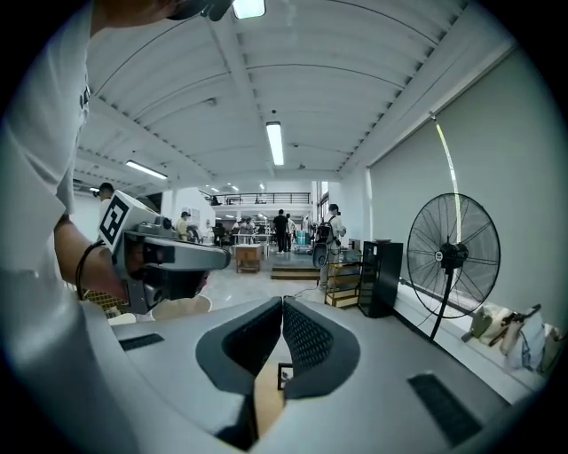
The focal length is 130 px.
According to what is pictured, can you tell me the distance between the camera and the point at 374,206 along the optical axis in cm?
246.2

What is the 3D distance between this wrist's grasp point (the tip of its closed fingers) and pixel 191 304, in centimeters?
176.8

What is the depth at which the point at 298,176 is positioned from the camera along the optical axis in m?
3.62

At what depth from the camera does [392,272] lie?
1437 millimetres

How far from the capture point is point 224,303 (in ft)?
6.37

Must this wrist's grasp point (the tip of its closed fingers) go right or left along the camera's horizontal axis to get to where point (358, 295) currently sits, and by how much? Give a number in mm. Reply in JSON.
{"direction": "right", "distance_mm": 1179}

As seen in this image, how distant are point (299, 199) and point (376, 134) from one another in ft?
12.24

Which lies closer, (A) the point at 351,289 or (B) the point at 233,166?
(A) the point at 351,289

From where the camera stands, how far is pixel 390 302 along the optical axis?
4.723 ft

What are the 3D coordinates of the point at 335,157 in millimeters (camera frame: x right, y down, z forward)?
(1190, -1720, 2822)

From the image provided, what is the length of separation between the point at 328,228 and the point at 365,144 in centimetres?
176.5

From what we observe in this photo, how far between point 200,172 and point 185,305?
324.9 centimetres

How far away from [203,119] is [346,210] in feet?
12.05

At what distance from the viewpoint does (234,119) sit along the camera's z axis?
163.1 centimetres

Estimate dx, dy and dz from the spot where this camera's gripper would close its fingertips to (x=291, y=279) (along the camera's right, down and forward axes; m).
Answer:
(0.149, 1.182, 3.049)

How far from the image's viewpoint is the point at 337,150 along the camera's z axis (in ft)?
8.29

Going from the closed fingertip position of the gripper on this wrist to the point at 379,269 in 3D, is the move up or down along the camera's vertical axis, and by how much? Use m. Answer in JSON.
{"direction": "down", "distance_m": 0.448}

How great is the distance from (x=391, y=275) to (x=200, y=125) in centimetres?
363.3

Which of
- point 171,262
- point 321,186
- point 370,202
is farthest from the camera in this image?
point 321,186

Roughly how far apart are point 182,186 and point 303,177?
12.614ft

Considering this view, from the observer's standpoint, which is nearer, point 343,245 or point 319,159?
point 319,159

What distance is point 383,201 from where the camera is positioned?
2.13 m

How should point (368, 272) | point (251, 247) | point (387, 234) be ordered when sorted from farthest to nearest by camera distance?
point (251, 247)
point (387, 234)
point (368, 272)

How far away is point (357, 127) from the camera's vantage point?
175.4 cm

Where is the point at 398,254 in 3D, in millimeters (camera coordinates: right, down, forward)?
(1493, 321, 1431)

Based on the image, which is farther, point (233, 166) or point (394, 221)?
point (233, 166)

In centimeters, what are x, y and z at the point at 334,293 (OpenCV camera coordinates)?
(73.2, 96.1, 184.1)
